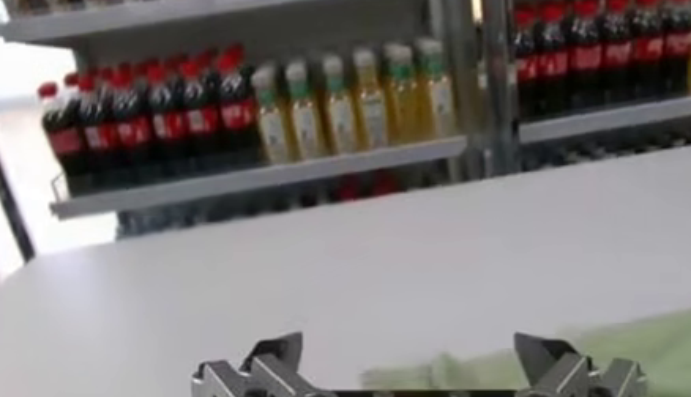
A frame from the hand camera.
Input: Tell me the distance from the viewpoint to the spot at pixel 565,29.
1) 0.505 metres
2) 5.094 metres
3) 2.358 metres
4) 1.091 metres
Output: 4
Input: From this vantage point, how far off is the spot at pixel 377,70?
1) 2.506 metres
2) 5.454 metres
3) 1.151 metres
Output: 3
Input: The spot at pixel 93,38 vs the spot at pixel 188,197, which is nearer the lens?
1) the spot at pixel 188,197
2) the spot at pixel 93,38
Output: 1
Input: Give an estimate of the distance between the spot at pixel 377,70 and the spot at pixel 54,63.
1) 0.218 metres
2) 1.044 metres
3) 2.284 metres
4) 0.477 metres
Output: 2
